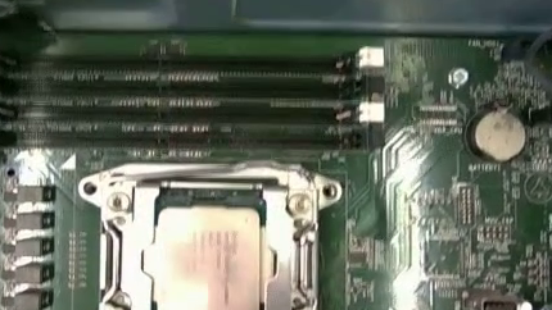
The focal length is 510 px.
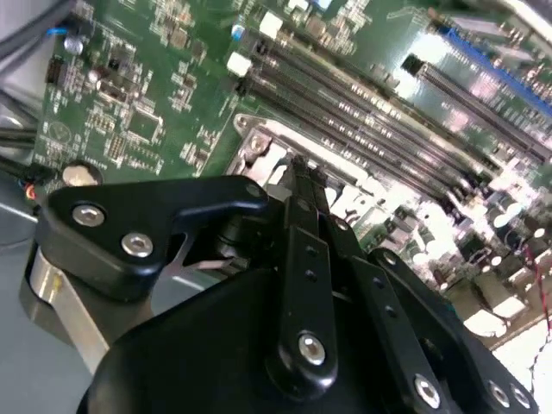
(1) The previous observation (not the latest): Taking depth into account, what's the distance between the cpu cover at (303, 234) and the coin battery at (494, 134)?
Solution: 0.085 m
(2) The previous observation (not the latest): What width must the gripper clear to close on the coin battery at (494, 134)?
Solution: 0.023 m
